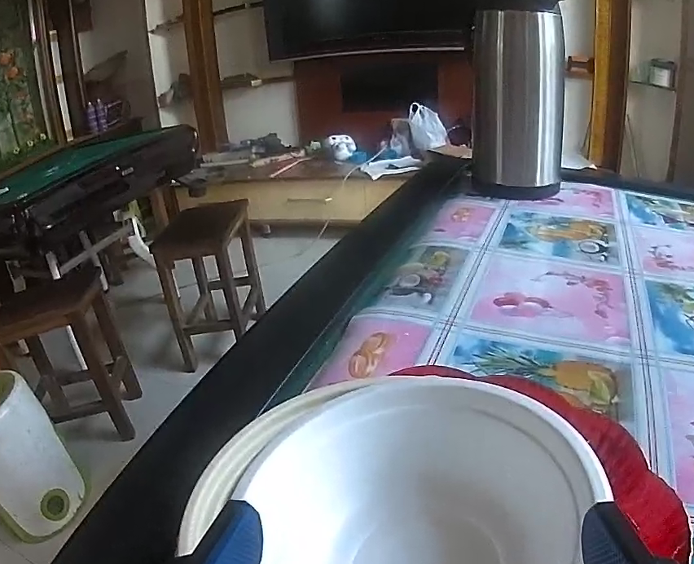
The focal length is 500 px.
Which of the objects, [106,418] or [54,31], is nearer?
[106,418]

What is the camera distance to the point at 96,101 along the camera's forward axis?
2.92m

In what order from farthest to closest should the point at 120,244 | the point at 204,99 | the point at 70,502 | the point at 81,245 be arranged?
the point at 204,99 > the point at 120,244 > the point at 81,245 > the point at 70,502

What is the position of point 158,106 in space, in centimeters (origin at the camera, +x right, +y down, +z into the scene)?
(-118.9, -112.2, 286.3)

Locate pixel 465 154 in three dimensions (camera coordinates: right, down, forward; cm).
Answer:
(51.6, -59.0, 219.3)

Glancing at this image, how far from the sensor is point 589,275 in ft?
1.40

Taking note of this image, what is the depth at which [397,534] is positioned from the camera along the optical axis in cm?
18.3

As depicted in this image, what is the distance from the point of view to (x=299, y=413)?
202 millimetres

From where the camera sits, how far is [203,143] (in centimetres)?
295.7

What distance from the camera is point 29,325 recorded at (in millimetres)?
1226

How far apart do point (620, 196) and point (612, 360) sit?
41.3 cm

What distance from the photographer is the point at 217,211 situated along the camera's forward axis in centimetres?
169.4

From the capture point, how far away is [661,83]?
6.050 ft

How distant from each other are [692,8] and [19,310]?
110.59 inches

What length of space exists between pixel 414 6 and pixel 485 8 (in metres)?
1.88

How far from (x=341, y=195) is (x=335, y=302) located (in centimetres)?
201.8

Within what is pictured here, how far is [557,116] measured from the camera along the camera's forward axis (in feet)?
1.98

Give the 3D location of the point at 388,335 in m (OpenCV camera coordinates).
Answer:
(0.030, 0.039, 0.363)

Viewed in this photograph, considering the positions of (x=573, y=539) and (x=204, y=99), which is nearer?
(x=573, y=539)

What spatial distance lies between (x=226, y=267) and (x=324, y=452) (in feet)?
4.47

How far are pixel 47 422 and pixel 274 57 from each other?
83.41 inches

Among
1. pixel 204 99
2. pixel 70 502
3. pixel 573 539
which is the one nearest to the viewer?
pixel 573 539

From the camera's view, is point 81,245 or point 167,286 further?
point 81,245
